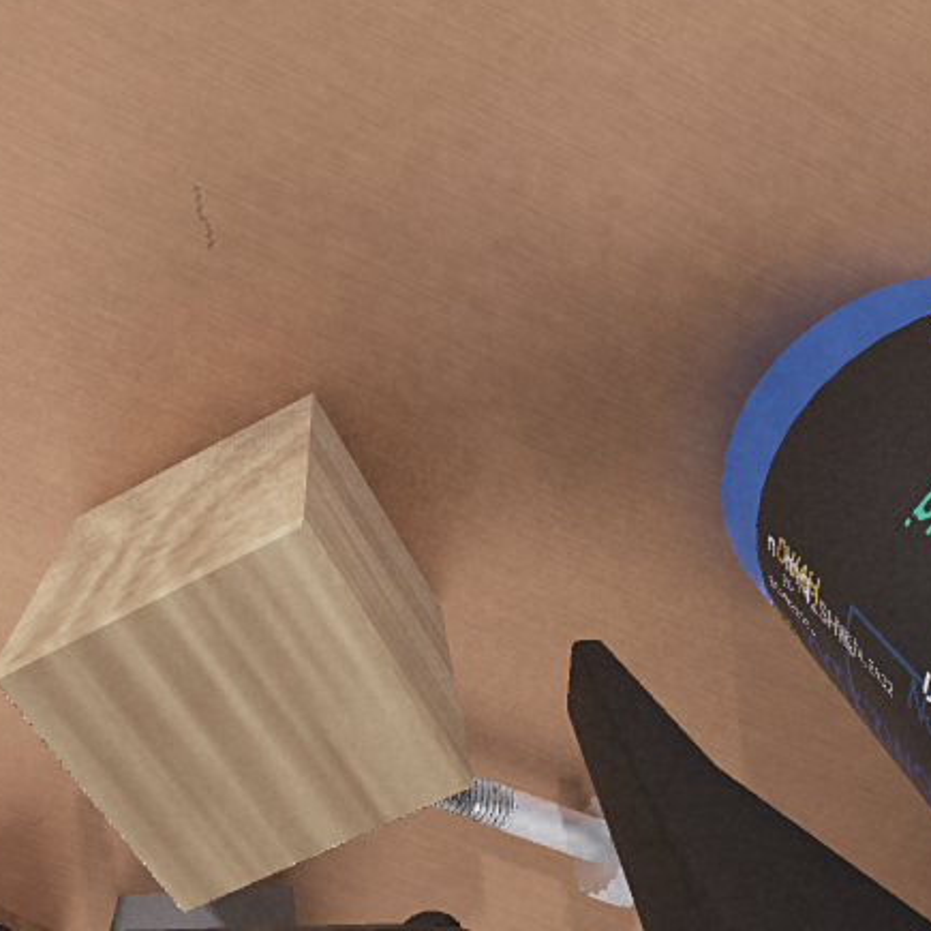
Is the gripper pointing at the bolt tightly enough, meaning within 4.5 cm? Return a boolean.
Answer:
False
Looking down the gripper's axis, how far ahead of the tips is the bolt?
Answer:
2.1 cm forward.
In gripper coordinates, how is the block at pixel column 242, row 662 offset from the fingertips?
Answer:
The block at pixel column 242, row 662 is 0.2 cm to the left, 1.1 cm up and 1.2 cm back.
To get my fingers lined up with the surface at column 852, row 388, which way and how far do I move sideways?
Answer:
8.4 cm to the right or so.
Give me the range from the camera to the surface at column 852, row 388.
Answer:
Depth: 13.8 cm.
